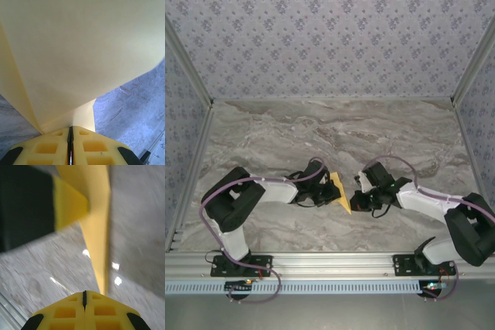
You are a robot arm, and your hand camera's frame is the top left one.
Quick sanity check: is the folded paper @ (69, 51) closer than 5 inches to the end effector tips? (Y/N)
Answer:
Y
